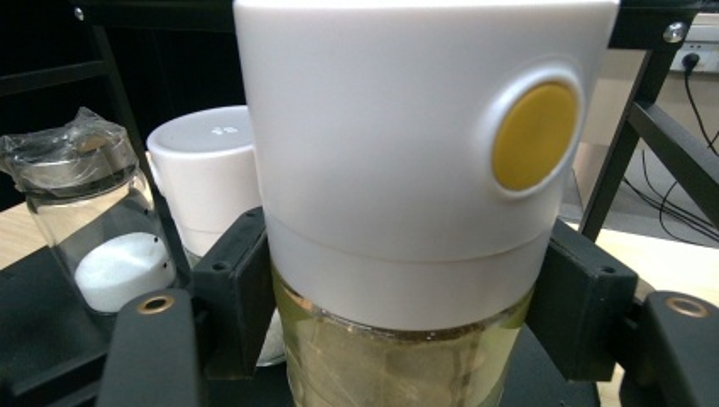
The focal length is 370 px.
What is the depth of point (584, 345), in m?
0.07
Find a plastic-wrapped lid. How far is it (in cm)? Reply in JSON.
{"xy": [68, 161], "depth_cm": 18.4}
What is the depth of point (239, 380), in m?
0.20
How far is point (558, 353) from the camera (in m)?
0.07
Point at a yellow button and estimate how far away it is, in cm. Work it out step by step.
Pixel: (533, 139)
Opposite edges: (508, 187), (560, 84)
Size in the image = √((560 − 508)² + (187 − 84)²) = 115 px
True size ≈ 1.2 cm
Depth = focal length × true size / size in the image = 370 × 1.2 / 115 = 3.9 cm
